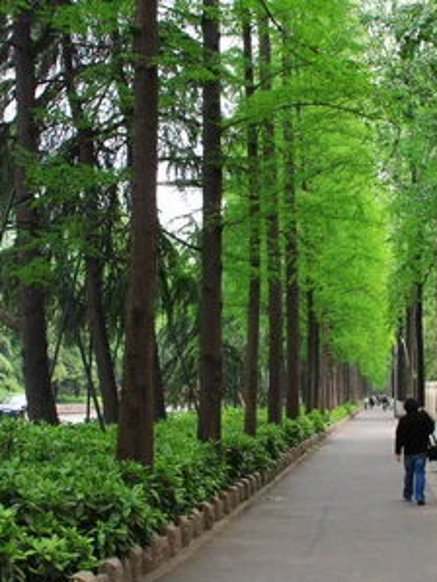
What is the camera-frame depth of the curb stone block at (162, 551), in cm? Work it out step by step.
Opposite edges: (167, 528), (154, 569)
Physical size across the view ~ 41.3 cm
Size in the image = sqrt((167 - 154)**2 + (569 - 528)**2) = 43 px
Focal length ~ 990 px
Depth = focal length * physical size / size in the image = 990 * 41.3 / 43 = 950.9 cm
